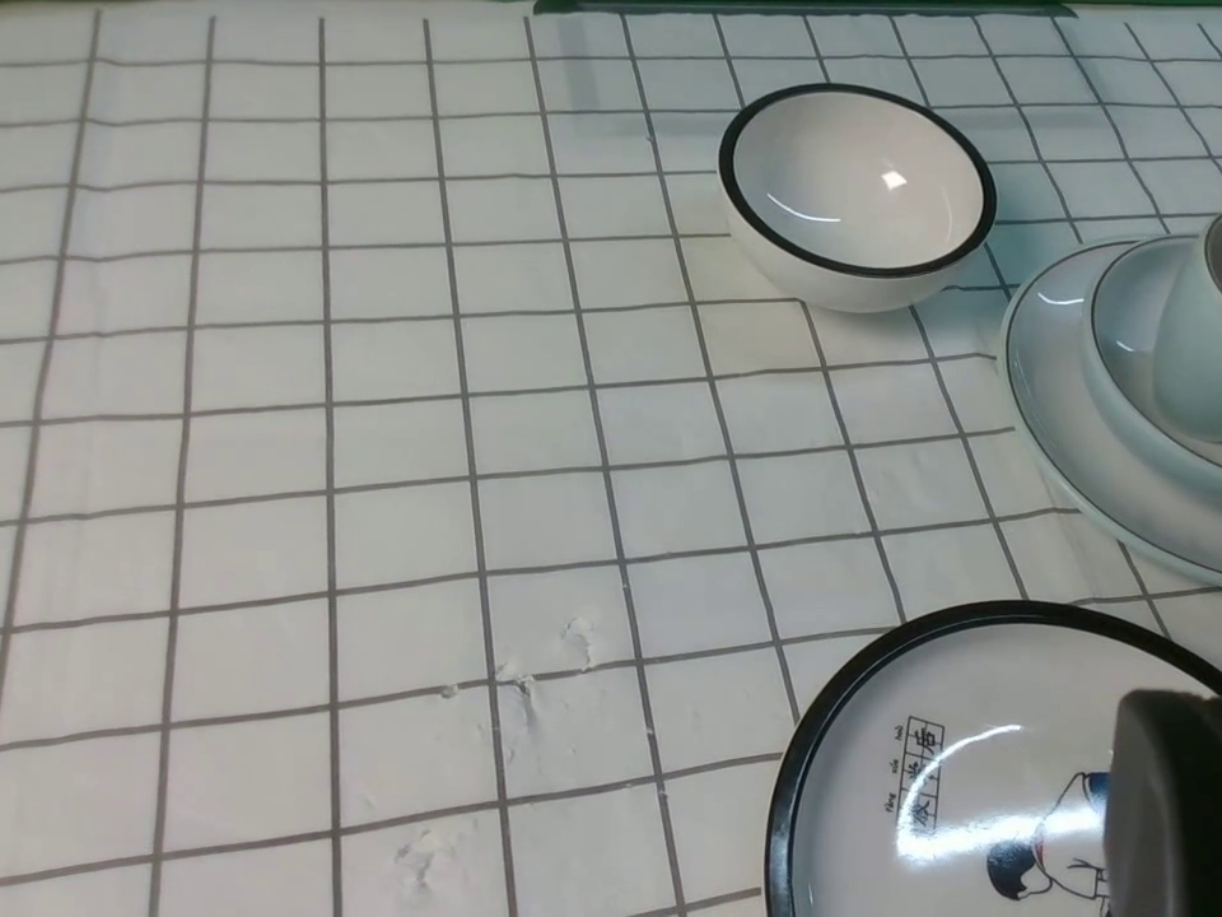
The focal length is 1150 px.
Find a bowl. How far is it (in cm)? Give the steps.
Position in the image: (858, 186)
Opposite edges: (726, 198), (996, 198)
Size in pixels = 996 - 726 = 270 px
True size: about 11.1 cm
Depth = focal length * true size / size in pixels = 1150 * 11.1 / 270 = 47.3 cm
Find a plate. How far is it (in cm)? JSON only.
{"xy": [943, 781], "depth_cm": 36.9}
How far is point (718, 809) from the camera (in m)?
0.357
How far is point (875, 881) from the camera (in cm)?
34.6
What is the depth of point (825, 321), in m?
0.485
